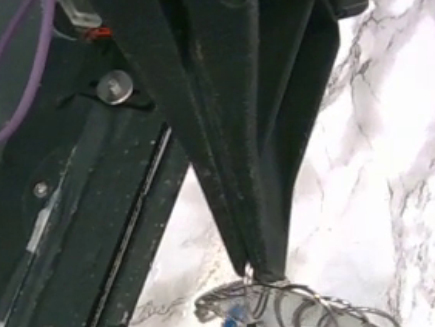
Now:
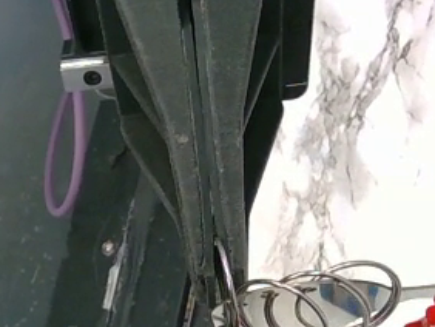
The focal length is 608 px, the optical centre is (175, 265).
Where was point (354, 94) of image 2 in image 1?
hidden
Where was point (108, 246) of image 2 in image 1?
[41, 187]
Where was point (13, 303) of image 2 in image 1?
out of view
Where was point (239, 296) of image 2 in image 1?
moved
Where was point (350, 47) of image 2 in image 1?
hidden
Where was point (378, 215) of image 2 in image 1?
[316, 211]
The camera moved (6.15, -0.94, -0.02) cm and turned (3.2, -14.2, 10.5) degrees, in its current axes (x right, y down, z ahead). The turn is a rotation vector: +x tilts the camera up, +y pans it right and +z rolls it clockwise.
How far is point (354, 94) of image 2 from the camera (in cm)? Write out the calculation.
Same point in image 1: hidden, so can't triangulate
Depth ≈ 41.8 cm
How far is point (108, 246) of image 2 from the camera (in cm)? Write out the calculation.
Same point in image 1: (41, 187)
Lens distortion: small
Corrected for the turn = (41, 187) rotated by (-3.2, 14.2, -10.5) degrees = (185, 234)
Disparity in x = 185 - 108 = 77 px
Pixels from centre = 185 - 175 = 10 px
Depth = (focal length · move right - pixels from centre · move ahead) / disparity = (608 · 6.15 - 10 · (-0.02)) / 77 = (3739.2 - (-0.2)) / 77 = 3739.4 / 77 = 48.6 cm
